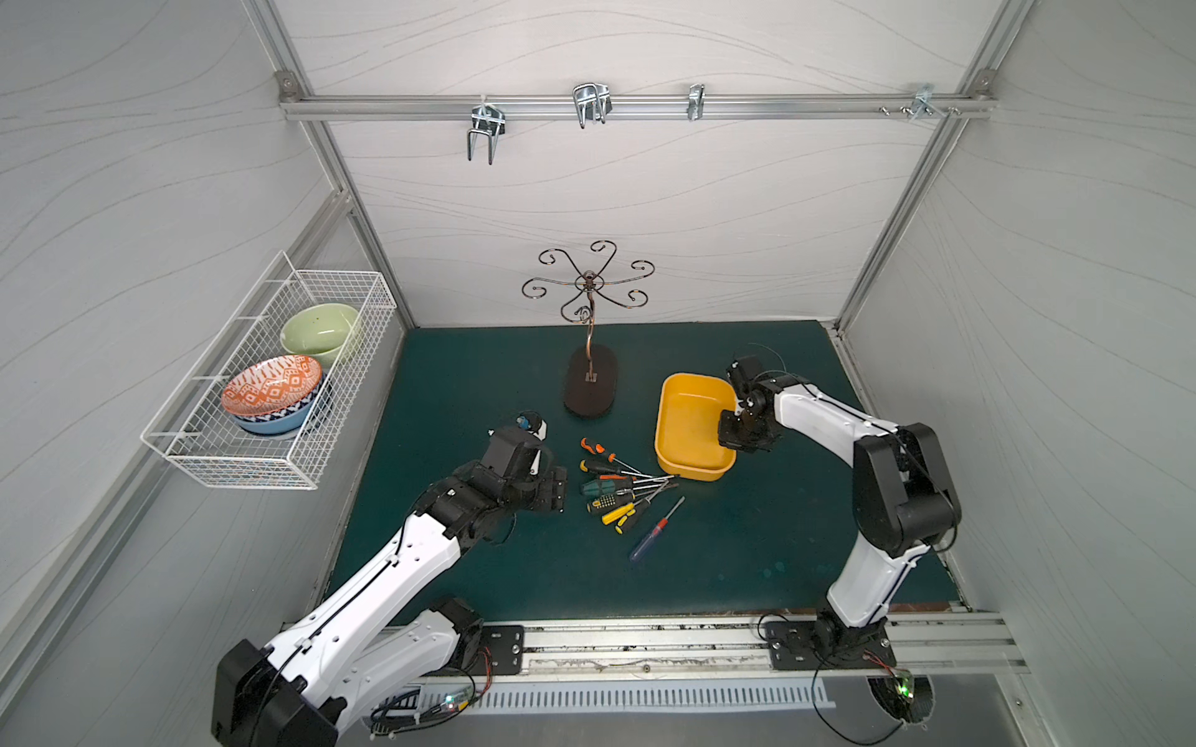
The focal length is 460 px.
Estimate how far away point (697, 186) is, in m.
0.972
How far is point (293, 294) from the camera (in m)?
0.764
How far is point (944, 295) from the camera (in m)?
0.903
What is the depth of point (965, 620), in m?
0.807
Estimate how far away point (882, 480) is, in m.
0.497
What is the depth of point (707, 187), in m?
0.970
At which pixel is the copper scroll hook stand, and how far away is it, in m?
(579, 308), 0.798 m
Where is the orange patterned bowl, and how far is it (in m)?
(286, 380), 0.657 m
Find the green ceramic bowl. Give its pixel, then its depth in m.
(321, 330), 0.750 m
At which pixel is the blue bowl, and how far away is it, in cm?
(289, 419), 58.3 cm
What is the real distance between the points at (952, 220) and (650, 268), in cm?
59.8
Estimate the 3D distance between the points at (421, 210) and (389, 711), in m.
0.922
